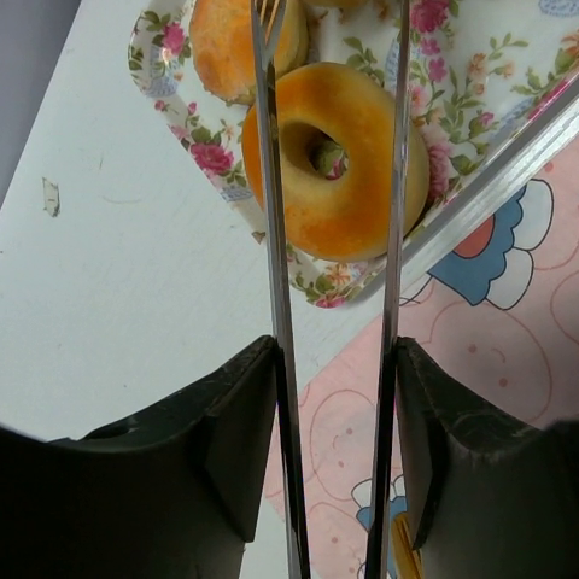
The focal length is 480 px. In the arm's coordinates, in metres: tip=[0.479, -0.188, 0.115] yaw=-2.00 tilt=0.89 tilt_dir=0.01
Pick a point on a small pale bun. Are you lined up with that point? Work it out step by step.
Small pale bun: at (221, 24)
Spot straight below the gripper: (433, 310)
Offset right in the image ≈ -0.090 m
Offset up in the image ≈ 0.135 m
Image right, in the arm's axes = (cos(yaw), sin(yaw)) = (cos(-2.00), sin(-2.00)) = (-0.416, -0.909)
Image up, in the arm's axes = (-sin(yaw), cos(yaw)) = (0.909, -0.416)
Move = offset right × image right + offset up × image up = -0.090 × (-0.416, -0.909) + 0.135 × (0.909, -0.416) = (0.160, 0.026) m
New position = tip + move = (0.479, -0.188) + (0.160, 0.026) = (0.639, -0.162) m
Distance to move = √(0.160² + 0.026²) = 0.162 m
Lined up (within 0.02 m)? 0.162 ≥ 0.02, so no
